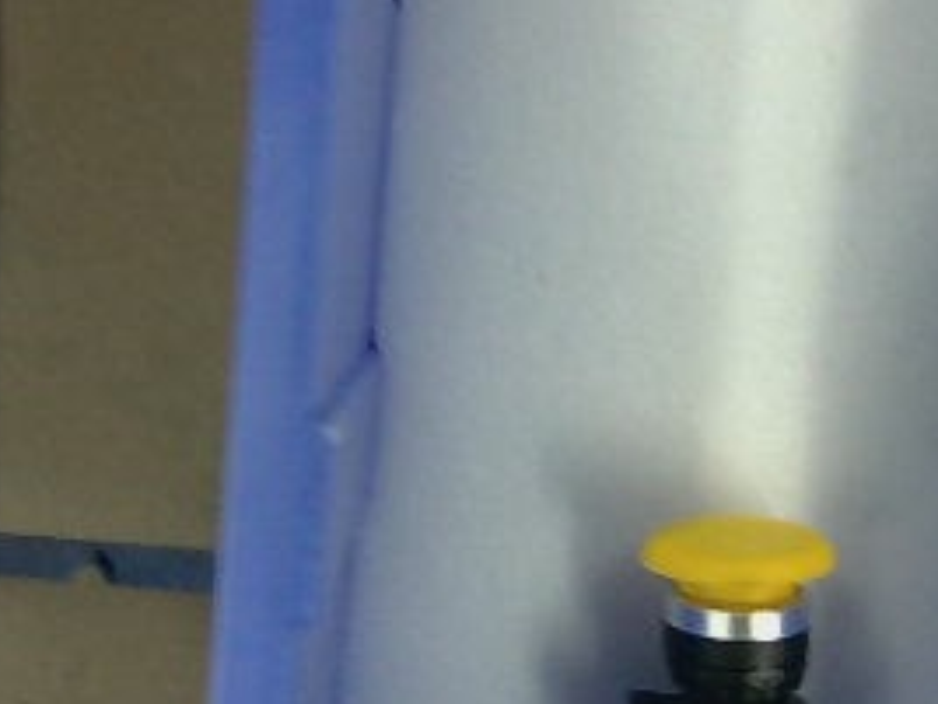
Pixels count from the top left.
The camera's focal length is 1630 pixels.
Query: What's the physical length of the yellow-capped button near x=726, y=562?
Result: 3.7 cm
